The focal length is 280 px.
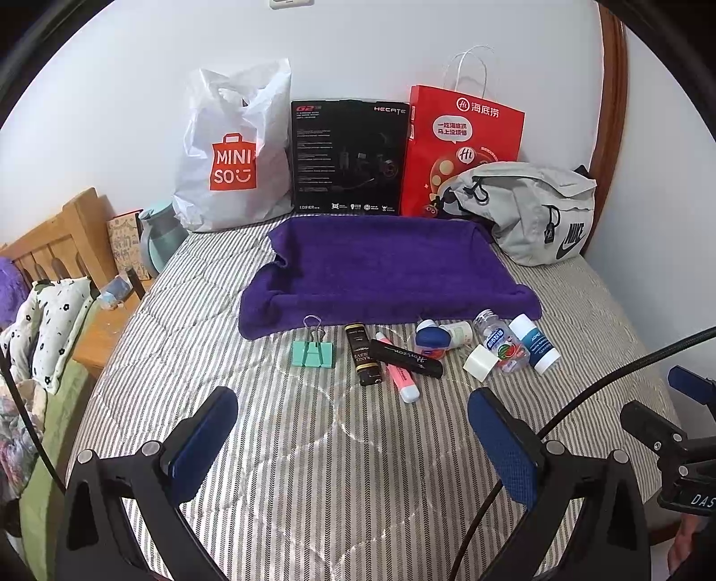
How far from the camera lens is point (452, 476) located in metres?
0.197

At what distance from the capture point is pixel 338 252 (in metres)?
0.422

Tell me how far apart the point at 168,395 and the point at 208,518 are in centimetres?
14.1

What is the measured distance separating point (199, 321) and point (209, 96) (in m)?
0.397

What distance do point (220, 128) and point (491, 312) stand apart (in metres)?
0.501

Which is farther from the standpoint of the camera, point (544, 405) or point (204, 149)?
point (204, 149)

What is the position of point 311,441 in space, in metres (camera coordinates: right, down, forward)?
(-0.038, 0.116, 0.221)

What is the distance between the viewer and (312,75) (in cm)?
38.6

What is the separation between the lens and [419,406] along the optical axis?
0.248 meters

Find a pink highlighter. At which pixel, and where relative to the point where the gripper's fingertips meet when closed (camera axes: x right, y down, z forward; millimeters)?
(403, 379), offset (49, 33, 128)

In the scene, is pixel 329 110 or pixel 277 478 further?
pixel 329 110

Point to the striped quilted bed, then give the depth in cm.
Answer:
(313, 448), 21.7 cm

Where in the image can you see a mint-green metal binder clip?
(313, 352)

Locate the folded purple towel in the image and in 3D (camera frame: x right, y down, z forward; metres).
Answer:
(385,272), at (0.045, -0.053, 0.390)

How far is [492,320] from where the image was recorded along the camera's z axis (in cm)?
29.4

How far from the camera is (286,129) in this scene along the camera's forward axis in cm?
39.6

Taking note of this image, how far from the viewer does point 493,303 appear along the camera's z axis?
0.311 m

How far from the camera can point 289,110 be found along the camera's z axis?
0.380 m

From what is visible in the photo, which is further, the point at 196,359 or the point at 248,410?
the point at 196,359

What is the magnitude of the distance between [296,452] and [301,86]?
59.8 centimetres

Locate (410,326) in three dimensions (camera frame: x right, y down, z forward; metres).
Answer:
(0.068, 0.020, 0.323)
